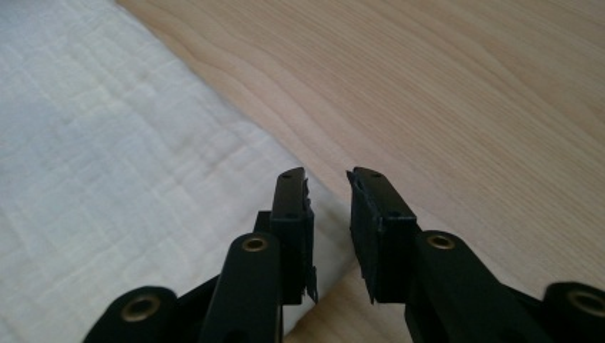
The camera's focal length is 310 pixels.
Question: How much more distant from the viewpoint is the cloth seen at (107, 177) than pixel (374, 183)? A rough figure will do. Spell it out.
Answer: fifty-eight millimetres

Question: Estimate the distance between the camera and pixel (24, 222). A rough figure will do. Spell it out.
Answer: one hundred thirty-seven millimetres

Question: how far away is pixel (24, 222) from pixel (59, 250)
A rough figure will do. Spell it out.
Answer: twenty-four millimetres

